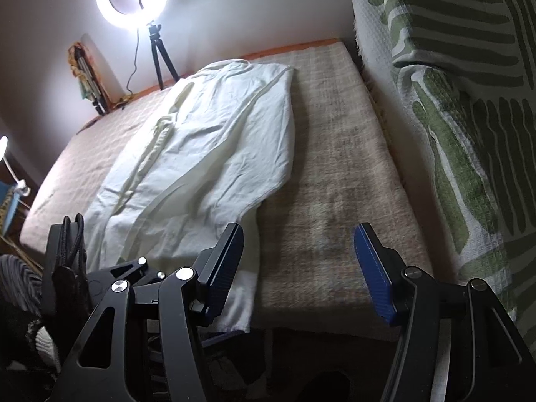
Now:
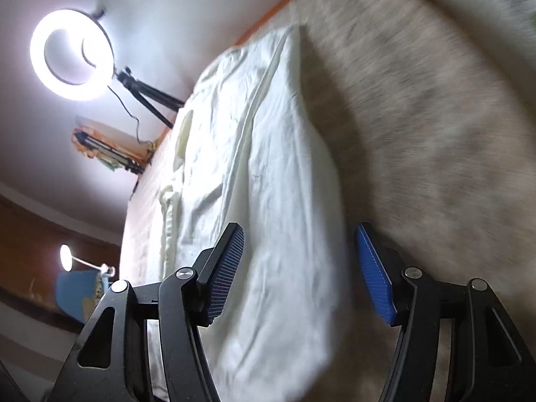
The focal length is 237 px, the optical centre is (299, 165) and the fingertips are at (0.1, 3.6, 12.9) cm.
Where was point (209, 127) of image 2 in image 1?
[210, 97]
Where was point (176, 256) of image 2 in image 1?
[157, 159]
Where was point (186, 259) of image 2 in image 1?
[168, 162]
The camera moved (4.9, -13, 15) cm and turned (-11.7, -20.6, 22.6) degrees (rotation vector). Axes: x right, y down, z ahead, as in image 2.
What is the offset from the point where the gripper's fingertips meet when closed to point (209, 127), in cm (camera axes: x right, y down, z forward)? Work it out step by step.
Same point in image 1: (210, 97)
Lens distortion: too large to triangulate
Depth by eye ≈ 31.8 cm
Right of the camera ≈ -12.9 cm
Down from the camera ≈ -5.4 cm
From the fingertips = (right, down, depth) - fingertips = (-12.9, -5.4, 31.8) - (0.1, 3.6, 12.9) = (-13.0, -9.0, 18.9) cm
Is that point where the fingertips would close? no
